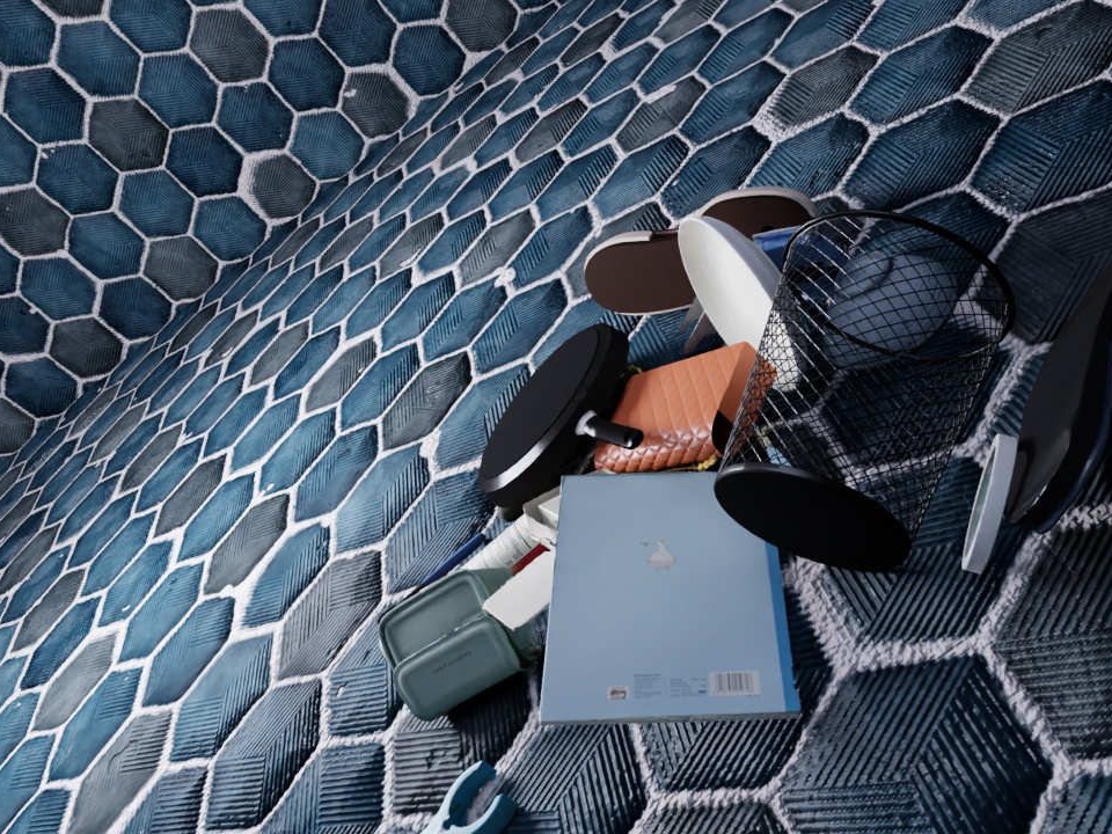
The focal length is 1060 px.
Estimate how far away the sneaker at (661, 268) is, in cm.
117.3
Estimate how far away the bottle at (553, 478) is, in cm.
110.7
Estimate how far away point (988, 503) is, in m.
0.696
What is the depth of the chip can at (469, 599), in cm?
102.7
